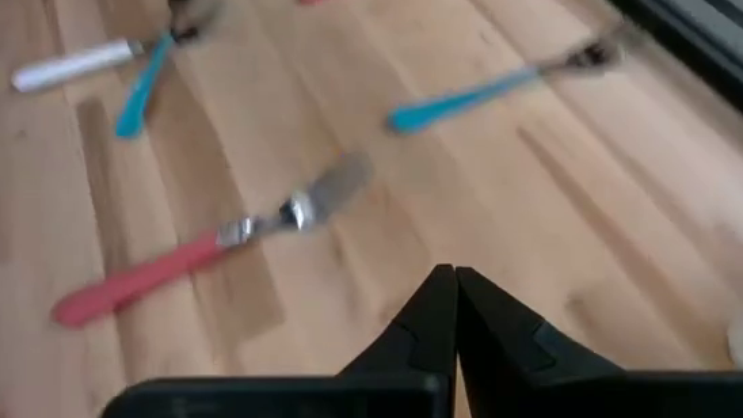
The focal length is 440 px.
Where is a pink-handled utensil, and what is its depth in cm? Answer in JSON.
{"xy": [315, 201], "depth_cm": 27.6}
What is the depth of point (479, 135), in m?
0.296
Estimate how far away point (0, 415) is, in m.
0.223
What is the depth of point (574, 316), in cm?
23.5
